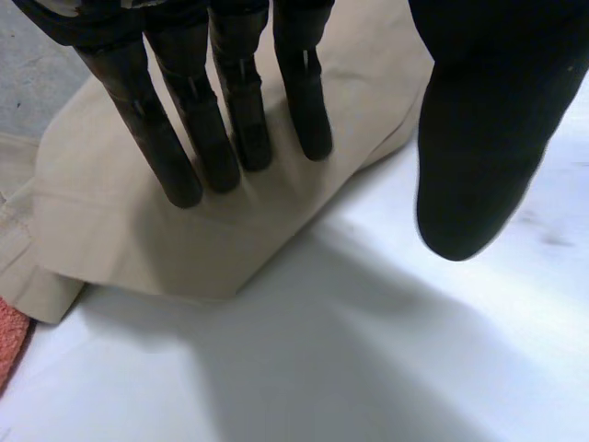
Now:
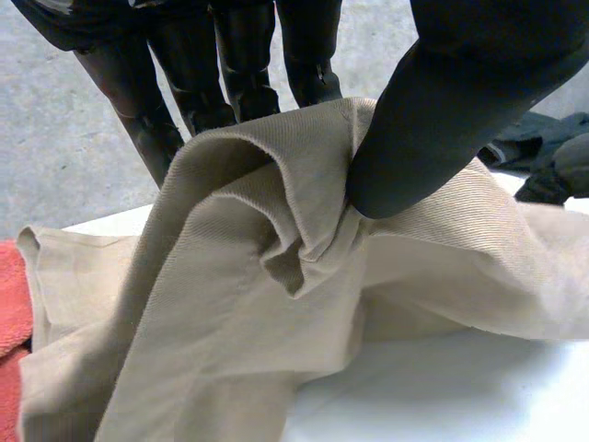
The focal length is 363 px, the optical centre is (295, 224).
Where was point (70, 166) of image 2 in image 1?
[24, 102]
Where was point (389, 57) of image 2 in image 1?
out of view
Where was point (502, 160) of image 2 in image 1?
out of view
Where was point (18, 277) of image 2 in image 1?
out of view
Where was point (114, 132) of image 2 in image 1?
[56, 54]
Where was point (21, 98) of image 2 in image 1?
out of view
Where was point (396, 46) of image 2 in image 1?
out of view
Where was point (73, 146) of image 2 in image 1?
[18, 79]
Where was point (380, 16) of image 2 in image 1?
out of view
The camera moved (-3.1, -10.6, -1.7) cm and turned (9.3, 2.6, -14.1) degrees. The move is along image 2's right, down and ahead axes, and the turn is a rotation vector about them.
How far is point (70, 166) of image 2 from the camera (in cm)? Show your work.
Same point in image 1: (24, 102)
Lens distortion: small
Without the rotation = (24, 102) rotated by (-9.3, -2.6, 14.1) degrees = (44, 99)
Disparity in y = 99 - 166 = -67 px
Pixels from centre = 99 - 224 = -125 px
Depth = (focal length * move down - pixels from centre * move ahead) / disparity = (363 * (-10.6) - (-125) * (-1.7)) / (-67) = (-3847.8 - 212.5) / (-67) = -4060.3 / (-67) = 60.6 cm
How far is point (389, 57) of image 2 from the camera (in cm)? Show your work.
Same point in image 1: out of view, so can't triangulate
Depth ~ 84.4 cm
